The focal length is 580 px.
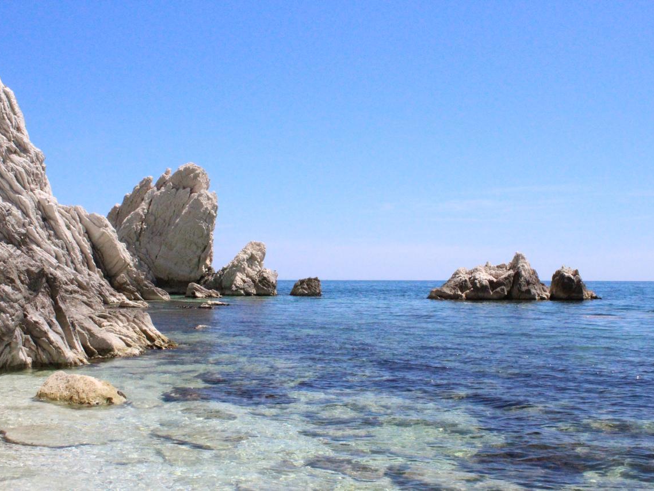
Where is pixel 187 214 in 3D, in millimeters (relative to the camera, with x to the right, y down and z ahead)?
(-18329, -4087, 75484)

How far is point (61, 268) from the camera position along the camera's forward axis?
33.1 meters

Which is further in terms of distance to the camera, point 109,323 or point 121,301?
point 121,301

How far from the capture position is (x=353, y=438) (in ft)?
41.1

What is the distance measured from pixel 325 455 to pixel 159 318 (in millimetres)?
33386

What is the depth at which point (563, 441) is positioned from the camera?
40.9 feet

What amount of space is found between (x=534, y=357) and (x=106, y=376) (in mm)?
17568

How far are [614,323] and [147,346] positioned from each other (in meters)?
34.6

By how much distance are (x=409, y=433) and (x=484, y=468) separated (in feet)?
8.26

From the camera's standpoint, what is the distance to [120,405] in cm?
1452

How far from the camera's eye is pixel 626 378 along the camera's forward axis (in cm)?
2004

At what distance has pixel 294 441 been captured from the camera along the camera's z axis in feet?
39.8

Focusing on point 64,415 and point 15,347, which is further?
point 15,347

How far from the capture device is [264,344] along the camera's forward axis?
29.6 metres

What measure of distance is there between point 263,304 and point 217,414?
5068cm

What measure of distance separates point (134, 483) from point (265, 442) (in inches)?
131

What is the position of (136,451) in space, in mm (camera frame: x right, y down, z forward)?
(-3594, 3874, 10771)

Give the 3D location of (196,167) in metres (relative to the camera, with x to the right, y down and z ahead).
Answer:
(-18.10, -10.76, 79.49)

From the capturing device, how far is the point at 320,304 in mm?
70747

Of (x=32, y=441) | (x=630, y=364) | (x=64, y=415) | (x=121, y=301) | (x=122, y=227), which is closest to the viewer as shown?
(x=32, y=441)

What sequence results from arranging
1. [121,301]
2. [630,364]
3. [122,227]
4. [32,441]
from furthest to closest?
[122,227], [121,301], [630,364], [32,441]

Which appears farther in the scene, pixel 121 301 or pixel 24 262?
pixel 121 301

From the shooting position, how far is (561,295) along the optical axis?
254 feet
